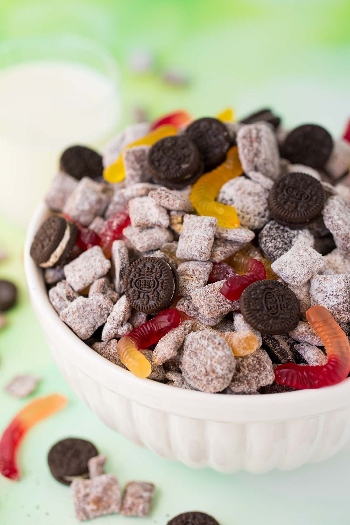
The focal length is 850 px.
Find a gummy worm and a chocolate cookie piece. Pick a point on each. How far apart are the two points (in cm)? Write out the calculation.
Gummy worm: at (213, 189), depth ≈ 40.5 cm
Chocolate cookie piece: at (270, 307), depth ≈ 35.5 cm
Difference in the image plane ≈ 5.8 cm
Depth difference = 40.5 − 35.5 = 5.0 cm
Straight-line distance = √(difference in the image plane² + depth difference²) = √(5.8² + 5.0²) = 7.7 cm
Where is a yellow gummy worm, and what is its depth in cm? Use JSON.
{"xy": [145, 141], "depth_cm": 43.4}
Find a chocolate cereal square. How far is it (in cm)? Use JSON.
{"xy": [96, 496], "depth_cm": 40.6}
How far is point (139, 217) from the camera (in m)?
0.387
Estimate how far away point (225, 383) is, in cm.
34.7
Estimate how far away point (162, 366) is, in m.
0.366
